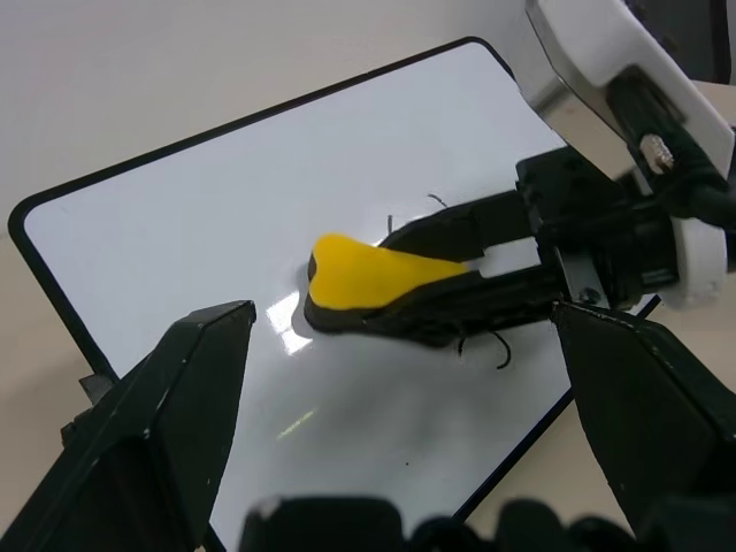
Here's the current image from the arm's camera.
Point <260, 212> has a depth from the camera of twenty centimetres.
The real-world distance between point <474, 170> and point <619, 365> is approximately eighteen centimetres.
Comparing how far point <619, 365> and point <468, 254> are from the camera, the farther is point <468, 254>.
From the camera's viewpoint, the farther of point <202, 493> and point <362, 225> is point <362, 225>.
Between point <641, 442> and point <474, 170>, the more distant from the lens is point <474, 170>.
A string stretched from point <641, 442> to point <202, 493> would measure seven centimetres.
